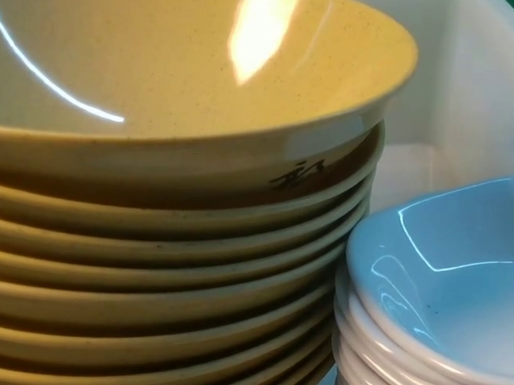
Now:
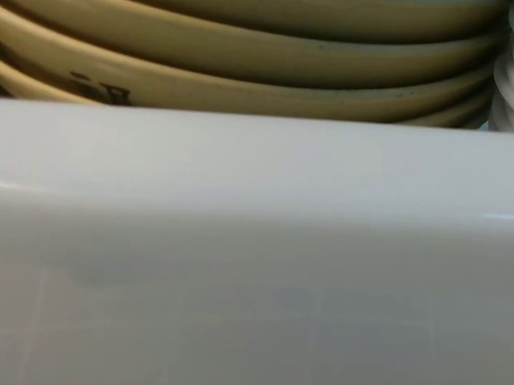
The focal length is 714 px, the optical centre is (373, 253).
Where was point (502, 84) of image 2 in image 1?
[339, 358]
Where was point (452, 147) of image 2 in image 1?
out of view
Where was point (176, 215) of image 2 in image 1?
out of view
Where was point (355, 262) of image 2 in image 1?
out of view
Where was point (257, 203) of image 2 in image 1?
out of view
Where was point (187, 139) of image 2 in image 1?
out of view
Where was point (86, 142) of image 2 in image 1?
out of view
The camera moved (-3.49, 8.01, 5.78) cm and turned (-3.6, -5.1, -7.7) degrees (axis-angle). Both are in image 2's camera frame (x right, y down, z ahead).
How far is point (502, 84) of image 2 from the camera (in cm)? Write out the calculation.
Same point in image 1: (339, 358)
Lens distortion: small
With the camera's turn undone = (339, 358) rotated by (3.6, 5.1, 7.7) degrees = (392, 311)
Parallax in y = 311 - 84 = 227 px
Pixels from centre = 311 - 253 = 58 px
Depth = (focal length × move down - pixels from centre × move ahead) / parallax = (714 × 8.01 - 58 × 5.78) / 227 = (5719.14 - 335.24) / 227 = 5383.9 / 227 = 23.7 cm
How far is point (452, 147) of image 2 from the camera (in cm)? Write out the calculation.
Same point in image 1: out of view, so can't triangulate
Depth by eye ≈ 13.9 cm
